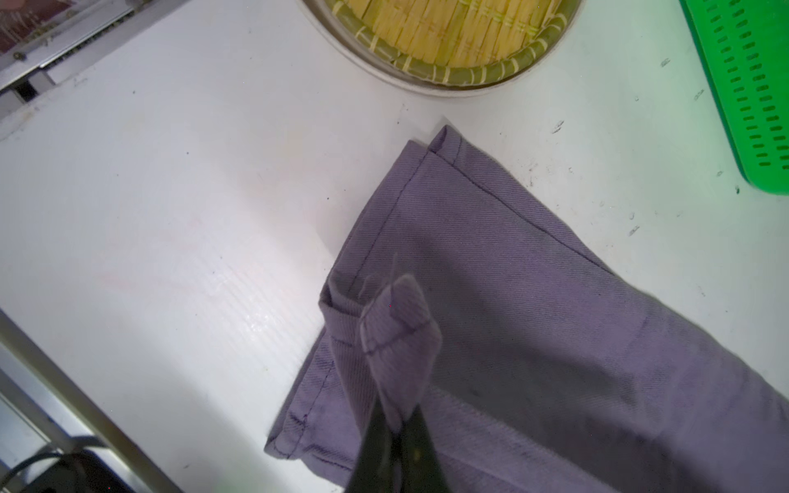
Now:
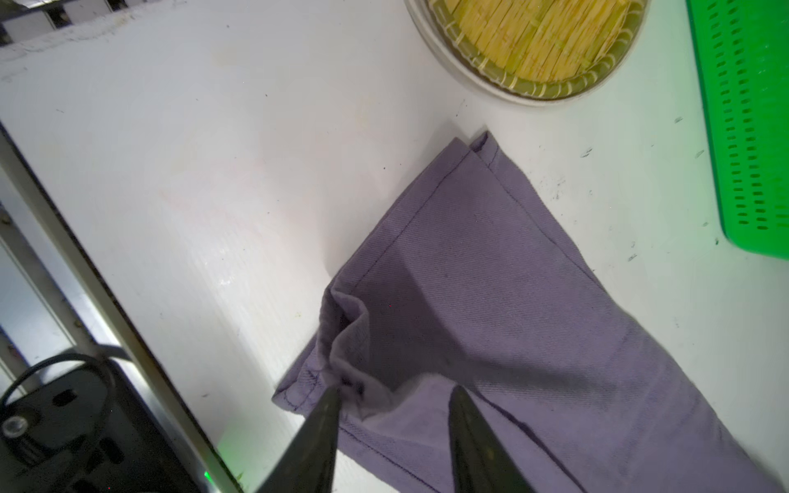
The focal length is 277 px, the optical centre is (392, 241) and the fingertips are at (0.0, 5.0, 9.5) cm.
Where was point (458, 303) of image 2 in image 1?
[451, 316]
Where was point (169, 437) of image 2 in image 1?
out of view
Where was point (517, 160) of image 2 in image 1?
[485, 150]
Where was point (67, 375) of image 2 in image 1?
[45, 473]
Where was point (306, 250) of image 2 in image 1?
[262, 302]
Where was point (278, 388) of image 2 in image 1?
[269, 437]
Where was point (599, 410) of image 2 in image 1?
[620, 404]
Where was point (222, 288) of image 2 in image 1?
[181, 358]
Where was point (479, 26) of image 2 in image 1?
[399, 22]
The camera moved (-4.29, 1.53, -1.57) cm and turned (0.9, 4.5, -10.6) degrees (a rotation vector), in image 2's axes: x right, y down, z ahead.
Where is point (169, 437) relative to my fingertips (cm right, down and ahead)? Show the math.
Match in image 1: out of view, so can't triangulate
Depth ≈ 16.1 cm
Right of the camera ≈ -13.0 cm
Down from the camera ≈ 10.7 cm
From the fingertips = (right, down, depth) - fingertips = (-13.0, 10.7, 16.1) - (0.0, 5.0, 9.5) = (-13.0, 5.7, 6.6) cm
Between the fingers? no
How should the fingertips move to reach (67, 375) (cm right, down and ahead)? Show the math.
Match in image 1: (45, 473)
Lens distortion: small
With the camera's turn undone = (45, 473) rotated by (-0.9, -4.5, 10.6) degrees = (-67, 430)
Shift in x = -67 - 67 = -134 px
Pixels from centre = -67 - 392 = -459 px
Depth = (focal length × move right - pixels from centre × move ahead) / shift = (277 × (-4.29) - (-459) × (-1.57)) / (-134) = (-1188.33 - 720.63) / (-134) = -1908.96 / (-134) = 14.2 cm
Right of the camera ≈ -16.8 cm
Down from the camera ≈ 6.5 cm
From the fingertips = (right, down, depth) - fingertips = (-16.8, 6.5, 14.2) - (0.0, 5.0, 9.5) = (-16.8, 1.5, 4.7) cm
Between the fingers? no
